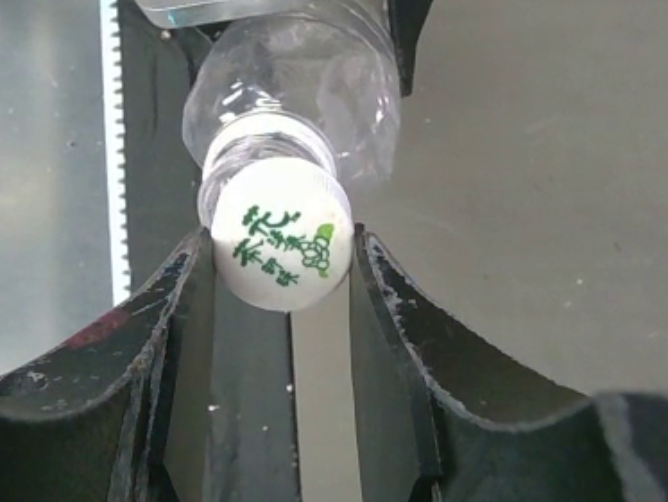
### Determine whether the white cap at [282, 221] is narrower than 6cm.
yes

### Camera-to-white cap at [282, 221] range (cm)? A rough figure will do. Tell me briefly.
About 13cm from the camera.

